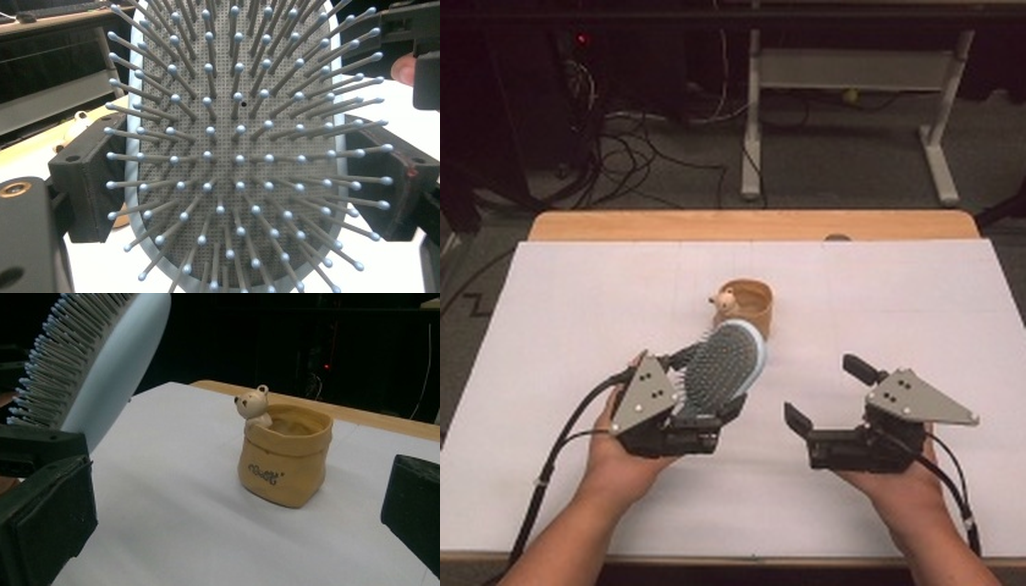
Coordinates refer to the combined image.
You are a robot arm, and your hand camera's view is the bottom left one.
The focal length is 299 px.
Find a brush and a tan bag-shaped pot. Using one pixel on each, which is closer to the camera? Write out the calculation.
Brush: at (102, 355), depth ≈ 12.1 cm
Tan bag-shaped pot: at (283, 457), depth ≈ 25.2 cm
Compare the depths: 12.1 < 25.2
Closer to the camera: brush
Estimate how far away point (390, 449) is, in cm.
35.6
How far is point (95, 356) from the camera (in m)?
0.12
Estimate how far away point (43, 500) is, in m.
0.07
